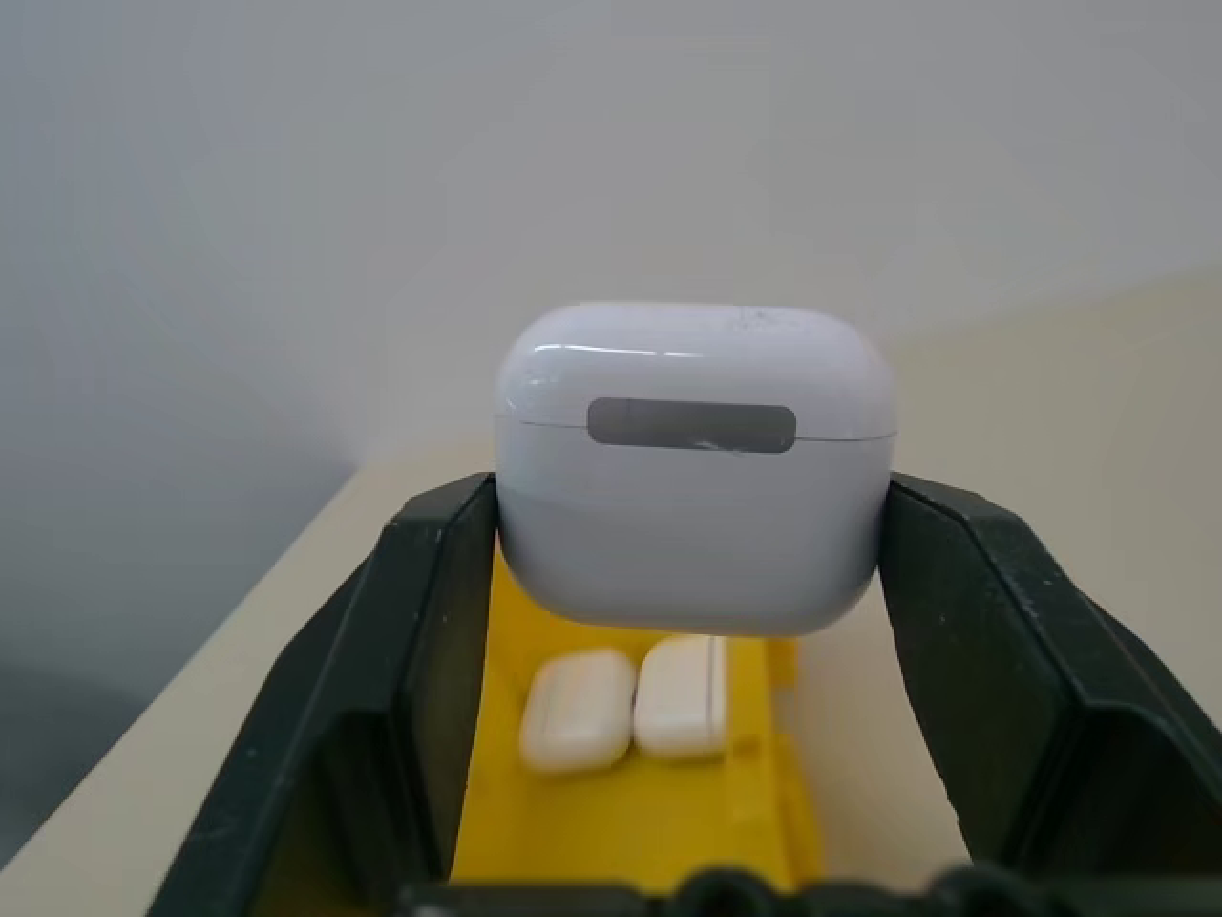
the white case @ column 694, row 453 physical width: 0.05 m
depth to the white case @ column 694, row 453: 0.09 m
